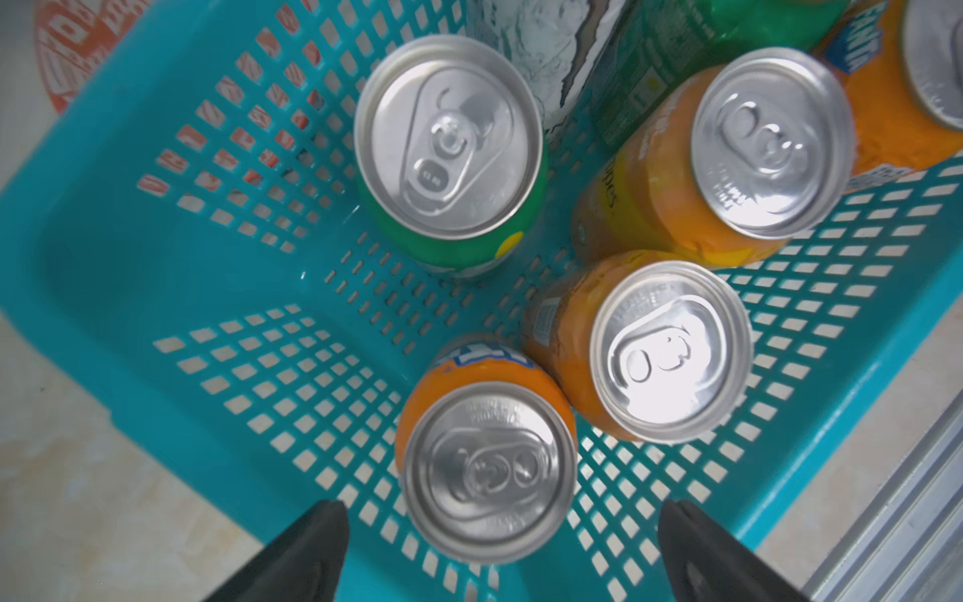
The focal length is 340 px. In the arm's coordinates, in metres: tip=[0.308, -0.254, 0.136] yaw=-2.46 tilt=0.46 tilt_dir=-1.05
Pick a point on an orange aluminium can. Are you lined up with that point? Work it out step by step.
Orange aluminium can: pixel (490, 472)
Going straight down, the gripper lands at: (490, 492)
Error right in the image ≈ 0.001 m
Error up in the image ≈ 0.006 m
Image right, in the arm's axes = (cos(yaw), sin(yaw)) = (cos(-2.46), sin(-2.46)) = (-0.777, -0.630)
Image up, in the arm's axes = (-sin(yaw), cos(yaw)) = (0.630, -0.777)
Move = error right × image right + error up × image up = 0.001 × (-0.777, -0.630) + 0.006 × (0.630, -0.777) = (0.003, -0.005) m
Goal = tip + move = (0.308, -0.254) + (0.003, -0.005) = (0.311, -0.259) m
Length of the move = √(0.003² + (-0.005)²) = 0.006 m
Lined up (within 0.02 m)? 0.006 < 0.02, so yes
